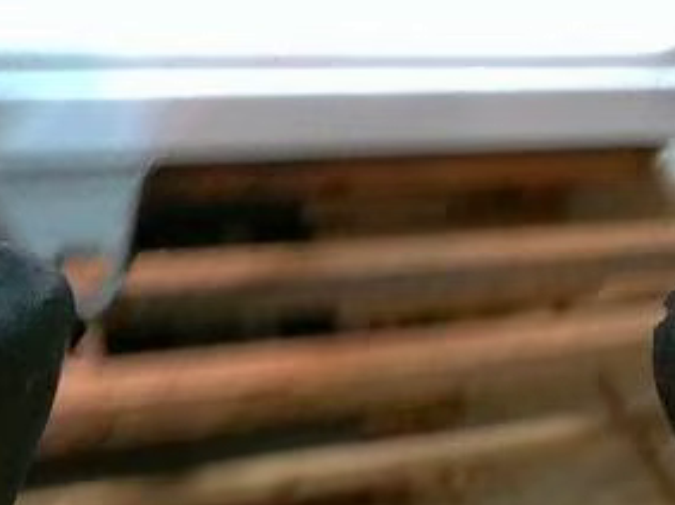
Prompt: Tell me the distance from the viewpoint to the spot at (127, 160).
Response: It's 220 millimetres away.

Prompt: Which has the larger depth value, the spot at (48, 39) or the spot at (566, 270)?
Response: My answer is the spot at (566, 270).

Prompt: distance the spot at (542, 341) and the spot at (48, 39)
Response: Best guess: 133 millimetres.

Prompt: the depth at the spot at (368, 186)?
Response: The camera is 261 millimetres from the spot at (368, 186).

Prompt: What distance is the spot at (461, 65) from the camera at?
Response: Roughly 239 millimetres from the viewpoint.

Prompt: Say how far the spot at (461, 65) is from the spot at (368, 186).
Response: Around 43 millimetres, point to point.

